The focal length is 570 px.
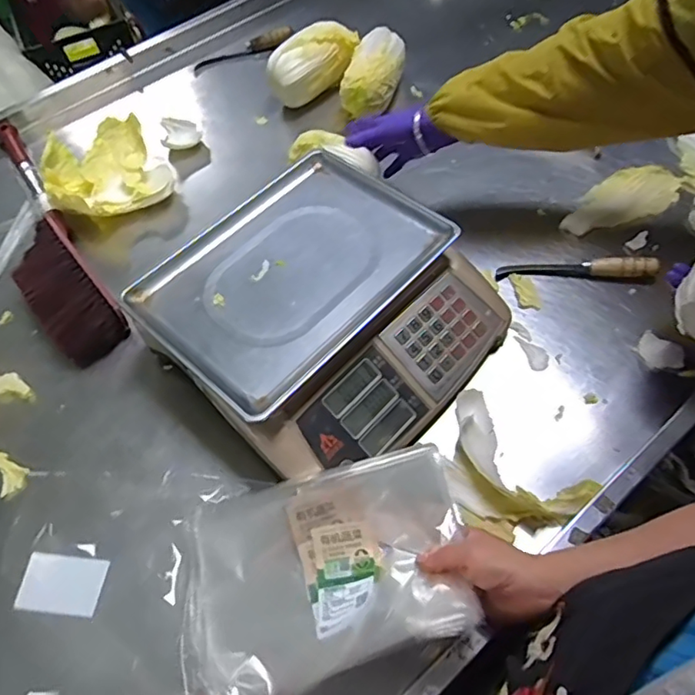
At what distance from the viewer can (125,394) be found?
0.705 m

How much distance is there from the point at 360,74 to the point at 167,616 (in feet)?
2.520

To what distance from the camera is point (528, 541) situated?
615mm

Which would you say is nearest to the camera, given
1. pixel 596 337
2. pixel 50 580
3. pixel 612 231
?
pixel 50 580

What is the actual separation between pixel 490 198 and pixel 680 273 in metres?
0.297

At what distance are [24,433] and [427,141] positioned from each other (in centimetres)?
61.7

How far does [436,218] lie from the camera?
67.5 cm

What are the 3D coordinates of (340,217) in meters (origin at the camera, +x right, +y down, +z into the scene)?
(-0.009, -0.159, 0.697)

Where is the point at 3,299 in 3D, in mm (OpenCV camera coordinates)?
(-483, -67, 796)

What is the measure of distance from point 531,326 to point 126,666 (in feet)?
1.903

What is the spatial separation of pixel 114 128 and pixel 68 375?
0.411m

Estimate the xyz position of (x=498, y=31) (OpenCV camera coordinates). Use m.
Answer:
(0.284, -0.593, 1.065)

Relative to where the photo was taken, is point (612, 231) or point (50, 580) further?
point (612, 231)

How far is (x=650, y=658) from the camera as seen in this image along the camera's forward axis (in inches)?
10.51

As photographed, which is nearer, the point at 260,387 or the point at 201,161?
the point at 260,387

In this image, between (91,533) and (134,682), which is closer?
(134,682)

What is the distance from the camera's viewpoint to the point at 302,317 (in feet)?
2.055

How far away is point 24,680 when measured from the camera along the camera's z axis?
0.543 metres

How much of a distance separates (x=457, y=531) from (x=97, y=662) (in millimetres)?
366

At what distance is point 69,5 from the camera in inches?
52.11

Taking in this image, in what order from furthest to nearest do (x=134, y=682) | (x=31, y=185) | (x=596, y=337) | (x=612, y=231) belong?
(x=31, y=185) → (x=612, y=231) → (x=596, y=337) → (x=134, y=682)

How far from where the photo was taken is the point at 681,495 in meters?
1.317

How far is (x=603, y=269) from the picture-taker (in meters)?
0.742
